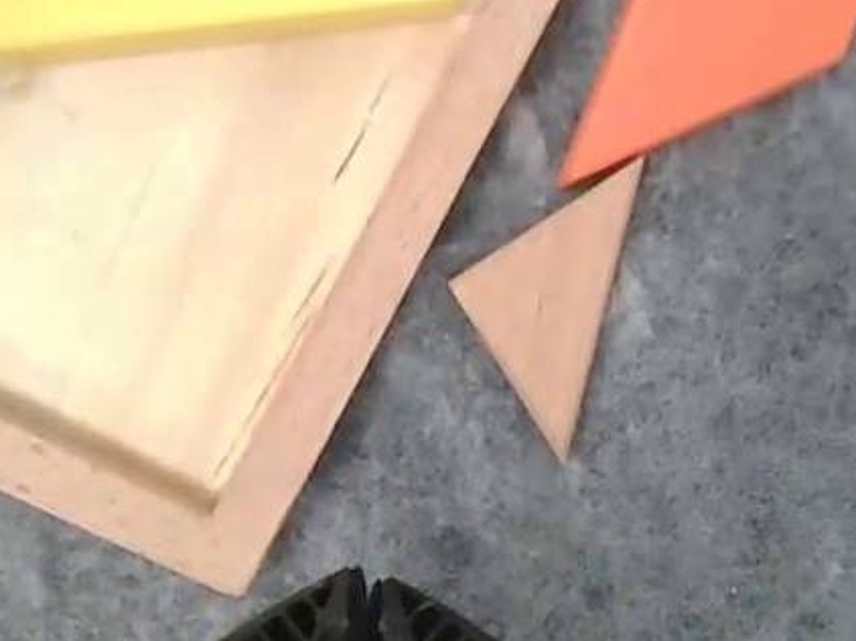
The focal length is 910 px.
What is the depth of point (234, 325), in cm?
14.1
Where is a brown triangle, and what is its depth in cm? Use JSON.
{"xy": [554, 315], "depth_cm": 14.2}
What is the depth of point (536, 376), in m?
0.146
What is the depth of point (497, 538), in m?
0.154
